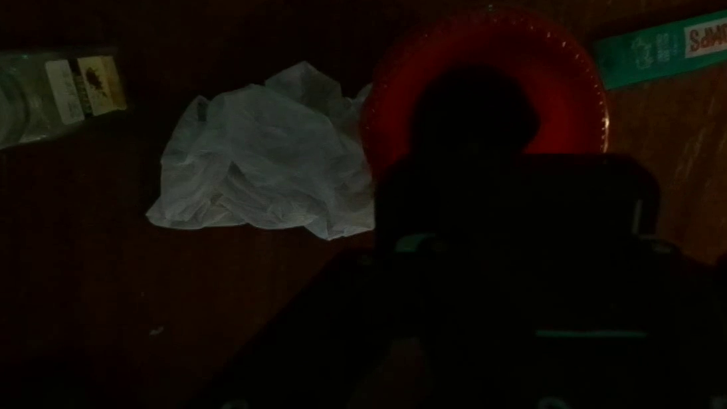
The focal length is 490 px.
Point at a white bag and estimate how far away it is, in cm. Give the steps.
Position in the image: (267, 170)
Edges: (259, 227), (270, 77)
Apparent span = sqrt((270 - 259)^2 + (227 - 77)^2) = 150 px
Actual span: about 10.0 cm
Depth = focal length * actual span / apparent span = 490 * 10.0 / 150 = 32.7 cm
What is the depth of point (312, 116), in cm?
30.9
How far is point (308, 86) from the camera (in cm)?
30.9
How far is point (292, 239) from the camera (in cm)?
34.7
